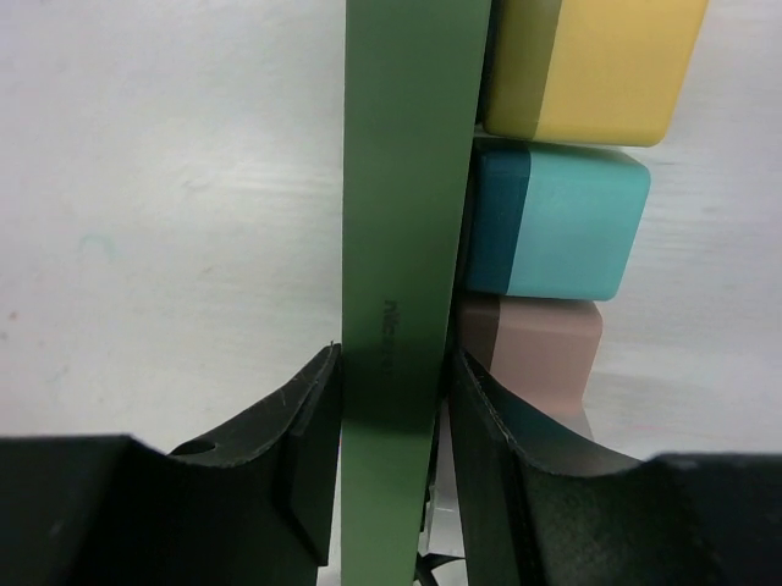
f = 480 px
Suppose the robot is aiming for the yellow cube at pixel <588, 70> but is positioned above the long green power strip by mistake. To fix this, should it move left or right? Right
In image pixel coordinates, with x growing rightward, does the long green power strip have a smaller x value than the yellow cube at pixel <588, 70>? Yes
